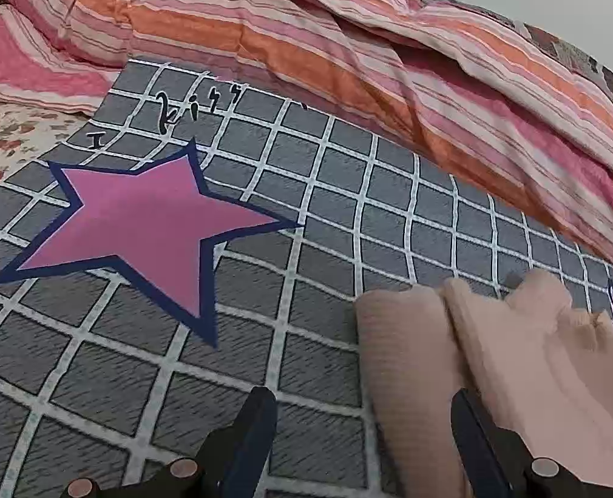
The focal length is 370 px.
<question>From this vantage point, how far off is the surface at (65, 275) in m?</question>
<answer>0.154 meters</answer>
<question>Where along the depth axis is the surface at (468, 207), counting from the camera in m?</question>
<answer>0.313 meters</answer>
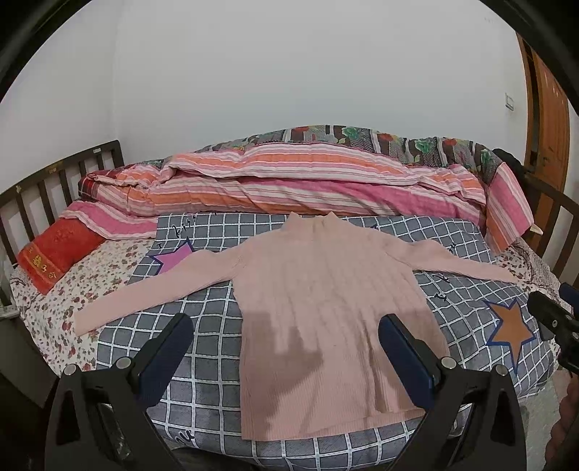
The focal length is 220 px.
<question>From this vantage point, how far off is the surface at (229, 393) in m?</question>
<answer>0.252 meters</answer>
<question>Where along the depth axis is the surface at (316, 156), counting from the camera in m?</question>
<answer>0.590 meters</answer>
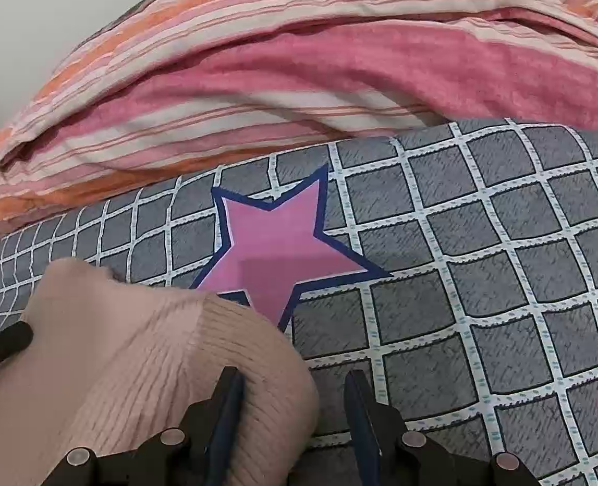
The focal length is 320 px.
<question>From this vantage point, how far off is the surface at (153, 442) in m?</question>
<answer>0.065 meters</answer>
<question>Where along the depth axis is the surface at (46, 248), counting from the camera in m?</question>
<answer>0.270 meters</answer>
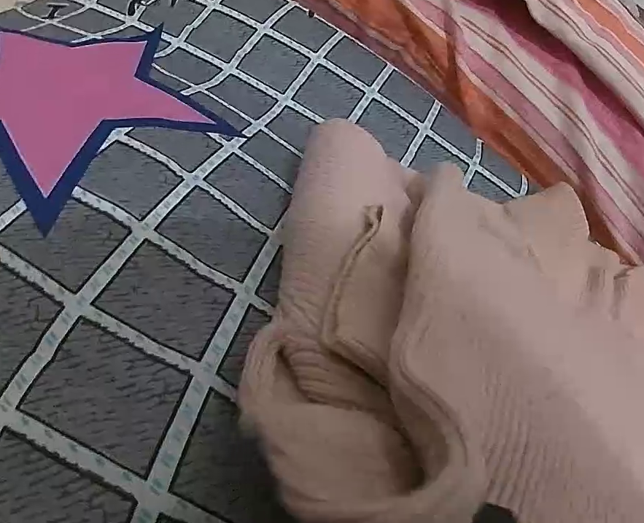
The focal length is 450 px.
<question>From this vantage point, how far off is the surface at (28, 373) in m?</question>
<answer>0.091 meters</answer>
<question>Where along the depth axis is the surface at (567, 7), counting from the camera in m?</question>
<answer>0.269 meters</answer>
